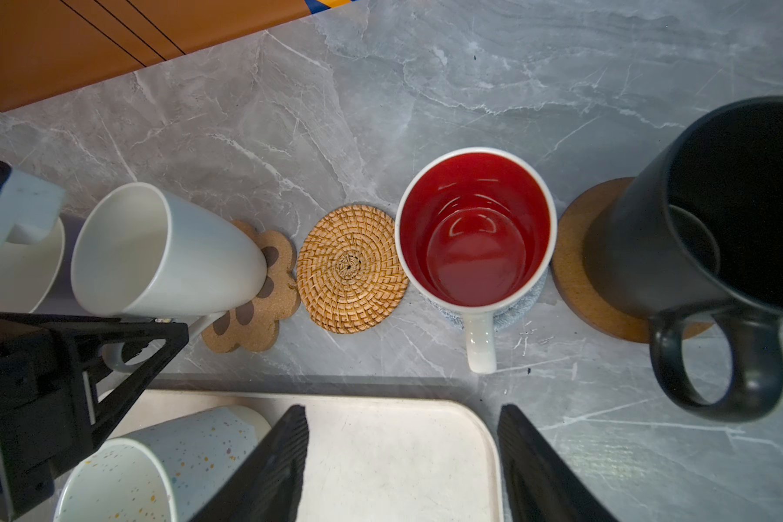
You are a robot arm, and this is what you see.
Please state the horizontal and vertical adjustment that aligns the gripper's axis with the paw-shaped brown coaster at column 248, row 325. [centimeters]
14.3 cm left / 8.9 cm down
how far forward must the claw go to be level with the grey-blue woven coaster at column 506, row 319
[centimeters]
around 11.1 cm
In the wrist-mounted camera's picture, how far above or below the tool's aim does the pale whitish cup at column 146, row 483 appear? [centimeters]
14.1 cm down
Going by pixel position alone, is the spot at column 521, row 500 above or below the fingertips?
below
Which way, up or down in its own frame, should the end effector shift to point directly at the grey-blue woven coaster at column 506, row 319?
down
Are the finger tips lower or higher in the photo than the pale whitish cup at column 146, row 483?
higher
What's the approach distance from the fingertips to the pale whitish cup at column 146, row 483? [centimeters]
around 5.6 cm
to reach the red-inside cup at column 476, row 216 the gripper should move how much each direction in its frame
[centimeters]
5.5 cm right / 1.1 cm up / 14.7 cm forward
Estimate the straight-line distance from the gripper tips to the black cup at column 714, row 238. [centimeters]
around 22.1 cm
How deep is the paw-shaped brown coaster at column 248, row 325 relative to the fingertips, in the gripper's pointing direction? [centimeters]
around 15.1 cm
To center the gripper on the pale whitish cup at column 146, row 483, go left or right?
left
